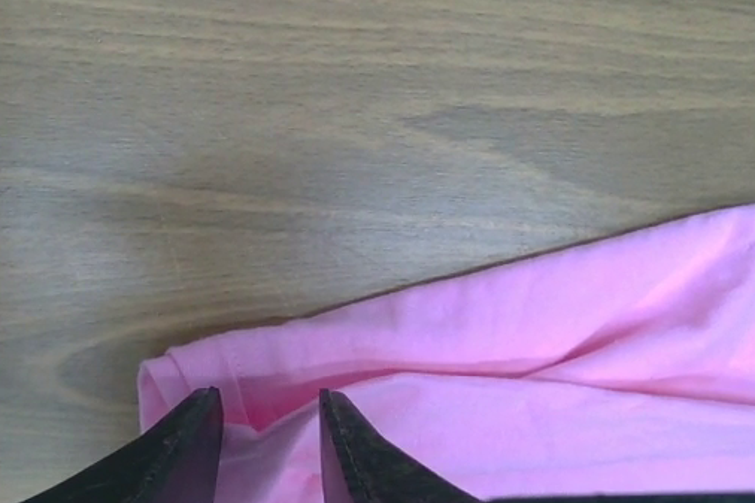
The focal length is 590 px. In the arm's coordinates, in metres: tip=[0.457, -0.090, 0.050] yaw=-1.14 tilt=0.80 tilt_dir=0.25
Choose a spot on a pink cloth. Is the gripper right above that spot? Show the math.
Pink cloth: pixel (597, 366)
Going straight down, the gripper lands at: (257, 383)
Gap right in the picture: about 0.113 m
Gap up in the picture: about 0.001 m
Picture right, in the arm's axes = (cos(yaw), sin(yaw)) = (cos(-1.14), sin(-1.14)) = (0.418, -0.909)
Picture up, in the arm's axes = (-sin(yaw), cos(yaw)) = (0.909, 0.418)
Move = gap right * picture right + gap up * picture up = 0.113 * (0.418, -0.909) + 0.001 * (0.909, 0.418) = (0.048, -0.102) m
Goal = tip + move = (0.457, -0.090) + (0.048, -0.102) = (0.505, -0.192) m
Distance to move = sqrt(0.048^2 + (-0.102)^2) = 0.113 m
Lined up (within 0.02 m)? 0.113 >= 0.02, so no
